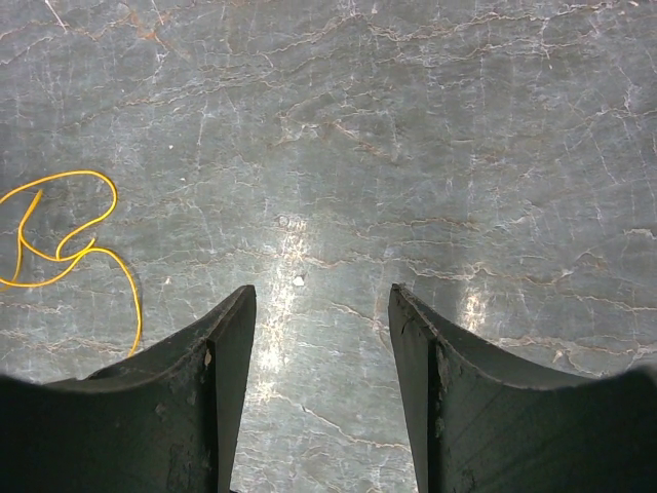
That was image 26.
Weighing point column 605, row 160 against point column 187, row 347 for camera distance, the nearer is point column 187, row 347.
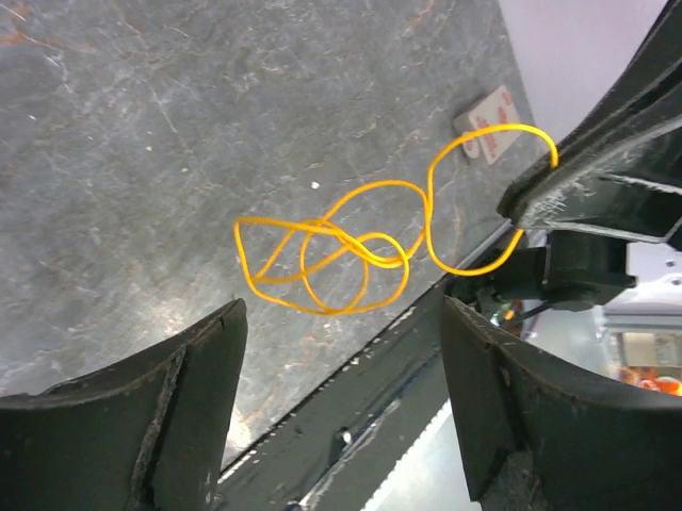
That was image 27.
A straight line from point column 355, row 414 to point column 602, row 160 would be 11.5 inches long.
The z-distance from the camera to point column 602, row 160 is 5.8 inches.
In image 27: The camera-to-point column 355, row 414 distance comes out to 14.4 inches.
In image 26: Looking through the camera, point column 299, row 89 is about 10.4 inches away.
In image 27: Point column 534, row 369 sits 3.4 inches from the camera.
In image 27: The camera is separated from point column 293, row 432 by 12.8 inches.
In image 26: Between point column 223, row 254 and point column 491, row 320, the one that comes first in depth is point column 491, row 320.
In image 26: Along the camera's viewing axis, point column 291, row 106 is 10.4 inches out.
